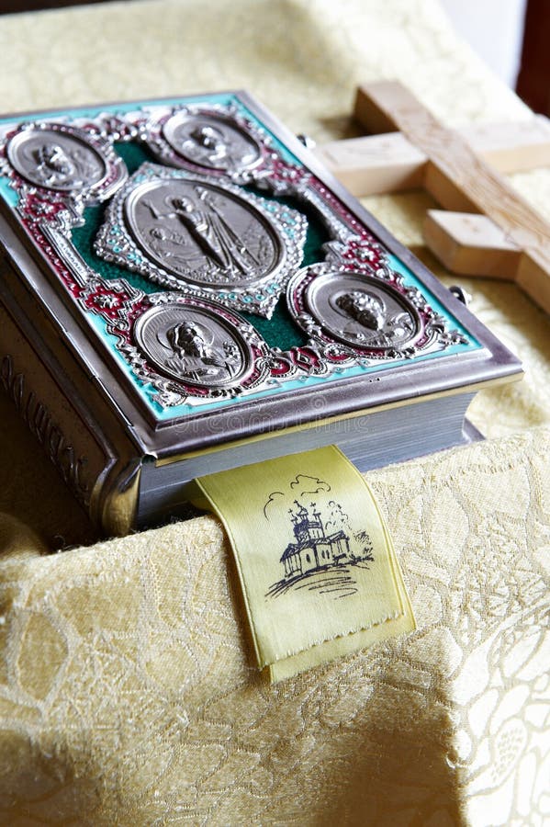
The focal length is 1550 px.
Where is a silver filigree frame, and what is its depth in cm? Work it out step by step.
Position in the image: (230, 297)
Edge pixels: (104, 223), (298, 264)
Apparent size = √((298 − 104)² + (264 − 223)²) = 198 px
Physical size ≈ 7.9 cm
Distance from the camera = focal length × physical size ÷ apparent size = 1550 × 7.9 ÷ 198 = 61.8 cm
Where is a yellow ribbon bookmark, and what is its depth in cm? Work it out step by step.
Position in the image: (309, 558)
Edge pixels: (267, 460), (348, 651)
Apparent size = √((348 − 267)² + (651 − 460)²) = 207 px
Physical size ≈ 7.3 cm
Distance from the camera = focal length × physical size ÷ apparent size = 1550 × 7.3 ÷ 207 = 54.7 cm
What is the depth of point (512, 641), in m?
0.579
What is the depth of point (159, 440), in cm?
52.8
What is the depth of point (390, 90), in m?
0.832
